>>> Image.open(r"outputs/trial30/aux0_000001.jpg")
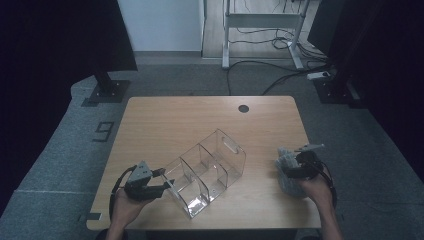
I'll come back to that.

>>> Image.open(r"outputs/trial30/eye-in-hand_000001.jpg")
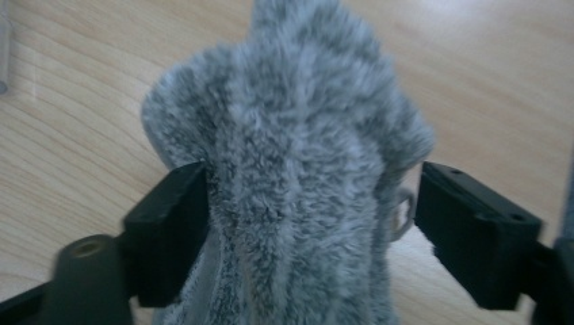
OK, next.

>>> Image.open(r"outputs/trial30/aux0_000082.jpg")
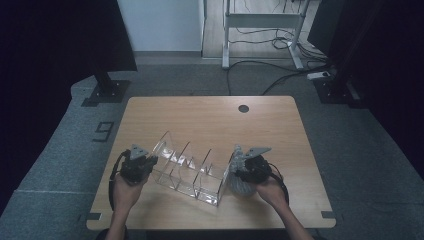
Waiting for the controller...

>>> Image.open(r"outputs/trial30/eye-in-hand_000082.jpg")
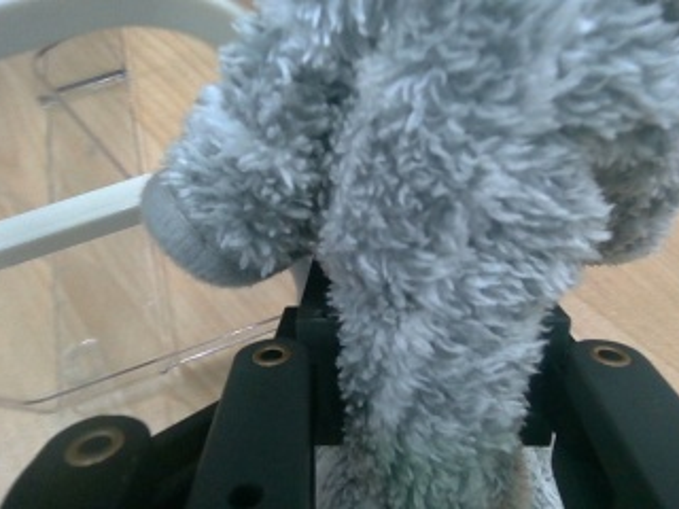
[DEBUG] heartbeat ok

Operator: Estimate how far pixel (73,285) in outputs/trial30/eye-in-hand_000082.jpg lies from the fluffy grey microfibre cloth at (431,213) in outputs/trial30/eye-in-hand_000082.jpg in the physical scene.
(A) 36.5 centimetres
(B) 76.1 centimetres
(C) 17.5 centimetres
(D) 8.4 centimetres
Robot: C
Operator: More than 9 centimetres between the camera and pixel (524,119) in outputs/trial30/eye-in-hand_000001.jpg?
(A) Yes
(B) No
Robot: A
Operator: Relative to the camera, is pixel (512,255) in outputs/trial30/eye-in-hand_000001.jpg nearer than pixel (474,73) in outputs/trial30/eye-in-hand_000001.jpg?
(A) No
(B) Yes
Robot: B
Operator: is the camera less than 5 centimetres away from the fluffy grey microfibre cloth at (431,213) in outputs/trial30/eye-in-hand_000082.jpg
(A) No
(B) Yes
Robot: A
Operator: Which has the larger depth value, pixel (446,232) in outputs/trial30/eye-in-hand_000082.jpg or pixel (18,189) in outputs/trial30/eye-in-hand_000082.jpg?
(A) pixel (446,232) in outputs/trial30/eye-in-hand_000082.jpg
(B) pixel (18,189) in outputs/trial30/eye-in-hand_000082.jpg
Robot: B
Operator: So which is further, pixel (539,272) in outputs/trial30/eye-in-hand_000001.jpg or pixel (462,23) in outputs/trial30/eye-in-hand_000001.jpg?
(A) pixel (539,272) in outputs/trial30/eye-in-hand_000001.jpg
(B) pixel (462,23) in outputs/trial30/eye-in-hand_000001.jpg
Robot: B
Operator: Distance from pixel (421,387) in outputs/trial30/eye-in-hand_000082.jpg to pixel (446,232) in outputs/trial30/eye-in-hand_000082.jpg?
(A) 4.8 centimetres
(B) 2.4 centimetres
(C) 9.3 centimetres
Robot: B
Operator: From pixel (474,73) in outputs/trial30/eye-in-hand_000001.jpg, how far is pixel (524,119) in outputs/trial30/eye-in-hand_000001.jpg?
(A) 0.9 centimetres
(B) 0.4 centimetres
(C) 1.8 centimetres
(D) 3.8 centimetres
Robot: D
